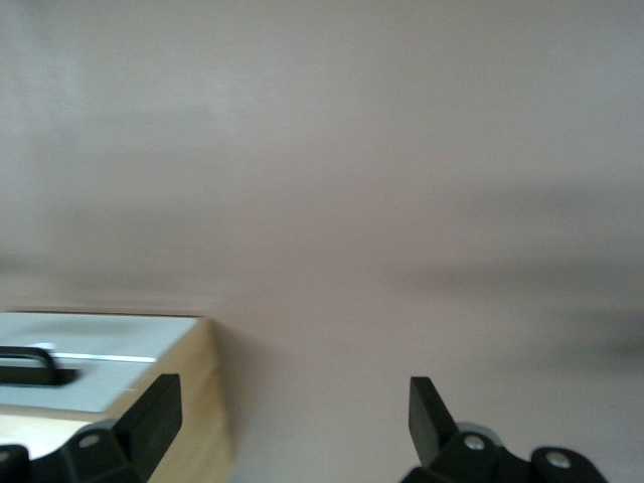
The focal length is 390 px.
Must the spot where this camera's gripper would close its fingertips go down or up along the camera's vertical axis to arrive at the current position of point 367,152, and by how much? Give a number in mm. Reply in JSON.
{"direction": "up", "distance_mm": 160}

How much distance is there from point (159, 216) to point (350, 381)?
330 mm

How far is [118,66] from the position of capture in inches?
18.02

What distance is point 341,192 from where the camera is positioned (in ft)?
1.472

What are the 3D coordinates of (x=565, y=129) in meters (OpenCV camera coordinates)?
(0.243, -0.115, 0.390)

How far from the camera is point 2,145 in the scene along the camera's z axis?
20.38 inches

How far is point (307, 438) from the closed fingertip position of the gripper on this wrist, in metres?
0.449

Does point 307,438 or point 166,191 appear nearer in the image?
point 166,191

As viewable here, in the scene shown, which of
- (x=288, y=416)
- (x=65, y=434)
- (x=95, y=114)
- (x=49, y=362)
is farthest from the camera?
(x=288, y=416)

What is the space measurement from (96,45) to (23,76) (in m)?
0.114

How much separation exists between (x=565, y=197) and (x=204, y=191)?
40.8cm

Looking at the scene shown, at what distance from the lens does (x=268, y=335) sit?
0.519 meters

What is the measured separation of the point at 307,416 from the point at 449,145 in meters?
0.402

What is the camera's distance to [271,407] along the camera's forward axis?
1.806 ft

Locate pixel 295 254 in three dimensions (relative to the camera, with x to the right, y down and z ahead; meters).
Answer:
(-0.036, 0.013, 0.480)

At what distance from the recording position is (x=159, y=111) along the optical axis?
1.518 ft

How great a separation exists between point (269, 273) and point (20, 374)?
27.7 centimetres

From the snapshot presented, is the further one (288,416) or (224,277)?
(288,416)

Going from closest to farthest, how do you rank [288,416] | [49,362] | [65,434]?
[65,434]
[49,362]
[288,416]

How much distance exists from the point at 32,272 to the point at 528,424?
715mm

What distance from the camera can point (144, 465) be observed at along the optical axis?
11.8 cm

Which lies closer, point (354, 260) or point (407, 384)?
point (354, 260)

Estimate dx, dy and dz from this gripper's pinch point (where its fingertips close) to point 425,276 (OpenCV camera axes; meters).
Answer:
(0.129, -0.021, 0.294)

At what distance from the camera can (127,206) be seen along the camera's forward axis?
0.506 meters

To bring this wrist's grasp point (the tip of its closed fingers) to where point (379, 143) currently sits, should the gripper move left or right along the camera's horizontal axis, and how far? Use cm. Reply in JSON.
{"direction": "right", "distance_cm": 7.1}

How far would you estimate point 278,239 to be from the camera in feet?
1.571

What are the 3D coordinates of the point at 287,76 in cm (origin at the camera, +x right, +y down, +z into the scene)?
(-4.1, -18.2, 42.5)
